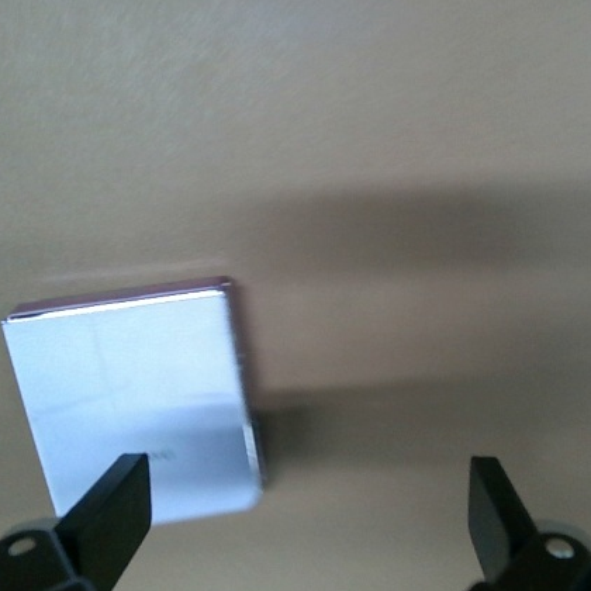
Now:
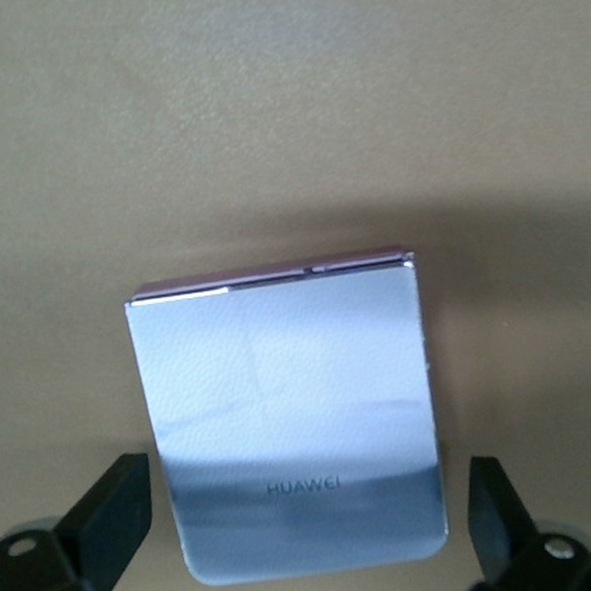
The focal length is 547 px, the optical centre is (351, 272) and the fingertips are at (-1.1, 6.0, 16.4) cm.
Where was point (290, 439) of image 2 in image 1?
[135, 422]
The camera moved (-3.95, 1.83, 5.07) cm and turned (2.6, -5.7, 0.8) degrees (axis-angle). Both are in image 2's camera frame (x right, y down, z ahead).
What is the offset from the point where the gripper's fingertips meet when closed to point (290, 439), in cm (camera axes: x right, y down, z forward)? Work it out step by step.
In image 1: (135, 422)
Lens distortion: small
With the camera's turn undone = (135, 422) rotated by (-2.6, 5.7, -0.8) degrees = (196, 446)
Parallax in x = 196 - 290 = -94 px
Pixels from centre = 196 - 351 = -155 px
Depth = (focal length * move right - pixels from centre * move ahead) / parallax = (547 * (-3.95) - (-155) * 5.07) / (-94) = (-2160.65 - (-785.85)) / (-94) = -1374.8 / (-94) = 14.6 cm
Right of the camera = (x - centre x) * depth / focal length = (290 - 351) * 14.6 / 547 = -1.6 cm
Down from the camera = (y - centre y) * depth / focal length = (439 - 272) * 14.6 / 547 = 4.5 cm
Offset = (right, down, depth) - fingertips = (-1.6, 4.5, 14.6) - (-1.1, 6.0, 16.4) = (-0.5, -1.5, -1.8) cm
Would closing now pinch that exact spot? maybe
